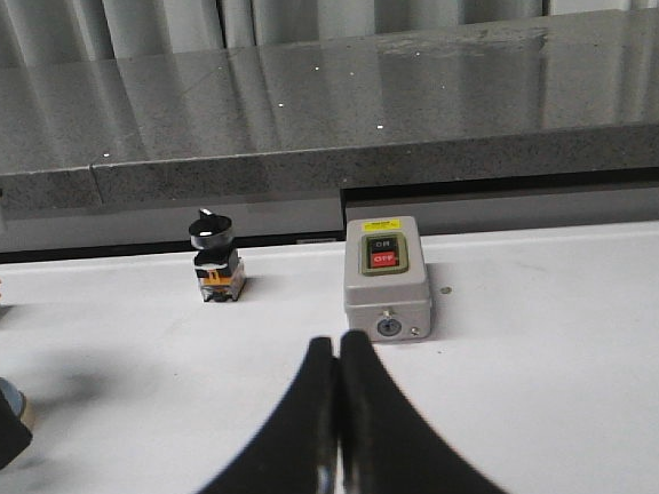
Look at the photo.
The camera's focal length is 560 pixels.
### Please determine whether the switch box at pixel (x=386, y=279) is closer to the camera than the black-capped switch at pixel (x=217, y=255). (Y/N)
Y

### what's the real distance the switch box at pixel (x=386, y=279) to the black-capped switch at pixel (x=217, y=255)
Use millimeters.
145

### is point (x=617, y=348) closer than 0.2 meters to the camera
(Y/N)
N

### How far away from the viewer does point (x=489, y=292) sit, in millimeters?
438

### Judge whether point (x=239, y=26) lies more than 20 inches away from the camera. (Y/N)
Y

